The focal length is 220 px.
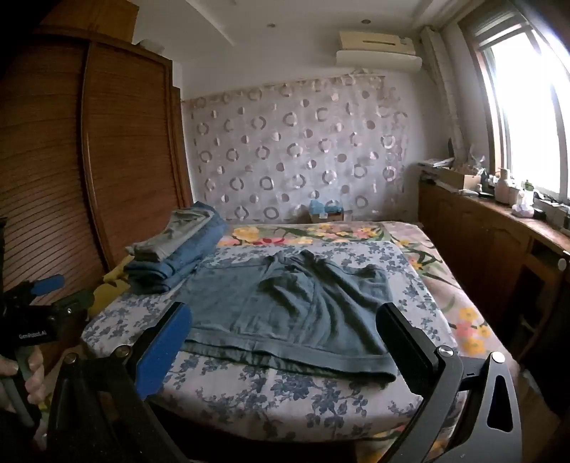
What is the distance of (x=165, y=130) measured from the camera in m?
1.128

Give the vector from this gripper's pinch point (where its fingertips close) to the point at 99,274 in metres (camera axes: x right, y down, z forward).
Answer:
(-0.808, 0.097, 0.580)

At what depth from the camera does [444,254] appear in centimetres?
145.4

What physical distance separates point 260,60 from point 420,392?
253.0cm

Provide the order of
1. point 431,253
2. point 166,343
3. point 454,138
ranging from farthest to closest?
point 454,138 → point 431,253 → point 166,343

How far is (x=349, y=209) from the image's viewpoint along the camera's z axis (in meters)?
2.026

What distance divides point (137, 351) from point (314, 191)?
209.0cm

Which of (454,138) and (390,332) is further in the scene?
(454,138)

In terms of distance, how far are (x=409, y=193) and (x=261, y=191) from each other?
146.0 cm

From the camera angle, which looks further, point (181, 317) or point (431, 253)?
point (431, 253)

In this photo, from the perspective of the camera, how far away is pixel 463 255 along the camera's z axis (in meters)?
1.202

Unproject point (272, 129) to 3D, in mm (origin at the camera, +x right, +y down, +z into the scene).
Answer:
(-107, -1096, 1911)

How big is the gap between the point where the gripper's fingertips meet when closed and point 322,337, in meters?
0.128

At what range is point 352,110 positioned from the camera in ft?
5.632

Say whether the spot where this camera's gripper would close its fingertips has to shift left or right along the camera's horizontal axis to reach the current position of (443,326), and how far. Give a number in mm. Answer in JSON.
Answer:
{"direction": "right", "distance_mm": 194}

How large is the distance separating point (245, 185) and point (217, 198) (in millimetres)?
353

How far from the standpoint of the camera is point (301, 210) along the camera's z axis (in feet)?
6.980

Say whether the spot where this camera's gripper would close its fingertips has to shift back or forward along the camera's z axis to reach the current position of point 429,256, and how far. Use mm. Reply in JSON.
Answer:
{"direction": "forward", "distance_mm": 612}

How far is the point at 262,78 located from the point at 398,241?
1969mm

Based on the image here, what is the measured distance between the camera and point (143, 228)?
3.352 feet

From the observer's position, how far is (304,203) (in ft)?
6.897

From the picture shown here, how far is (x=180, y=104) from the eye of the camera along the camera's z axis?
186.9 cm

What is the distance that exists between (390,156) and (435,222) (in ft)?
2.409

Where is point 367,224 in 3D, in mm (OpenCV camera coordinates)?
(532, -128, 1338)

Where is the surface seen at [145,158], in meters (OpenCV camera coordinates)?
(-0.776, -0.482, 0.996)

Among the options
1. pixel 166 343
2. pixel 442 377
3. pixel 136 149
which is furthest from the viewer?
pixel 136 149

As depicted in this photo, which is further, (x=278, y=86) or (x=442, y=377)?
(x=278, y=86)
